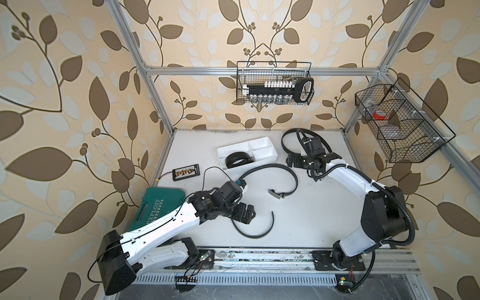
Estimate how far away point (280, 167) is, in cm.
102.8
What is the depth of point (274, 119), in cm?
119.9
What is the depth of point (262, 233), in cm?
81.5
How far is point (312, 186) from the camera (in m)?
0.97
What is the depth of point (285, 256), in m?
0.77
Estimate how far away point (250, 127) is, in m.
1.26
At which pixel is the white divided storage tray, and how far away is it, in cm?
(261, 149), 104.5 cm
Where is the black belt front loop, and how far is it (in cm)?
(231, 160), 95.2 cm
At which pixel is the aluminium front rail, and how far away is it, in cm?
(210, 261), 74.5 cm
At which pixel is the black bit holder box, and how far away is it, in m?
(187, 172), 1.003 m
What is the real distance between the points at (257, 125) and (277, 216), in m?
0.60
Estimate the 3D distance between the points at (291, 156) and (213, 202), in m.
0.44
